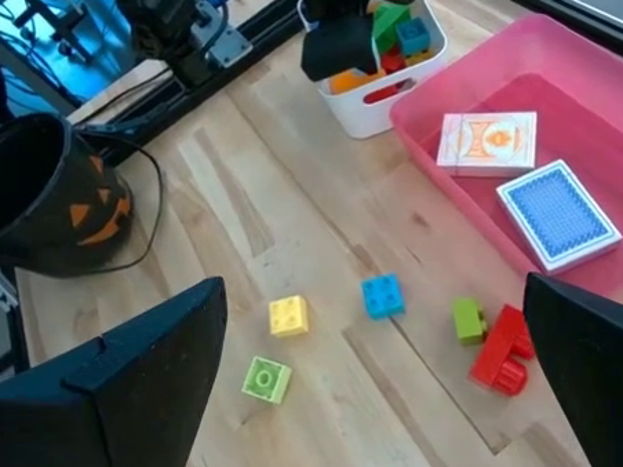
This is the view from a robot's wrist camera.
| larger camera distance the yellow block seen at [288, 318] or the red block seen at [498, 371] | The yellow block. |
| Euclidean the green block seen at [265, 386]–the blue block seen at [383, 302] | 12.8cm. |
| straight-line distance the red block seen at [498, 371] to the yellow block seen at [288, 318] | 18.8cm. |
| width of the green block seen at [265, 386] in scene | 3.7cm. |
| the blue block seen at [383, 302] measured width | 3.3cm. |
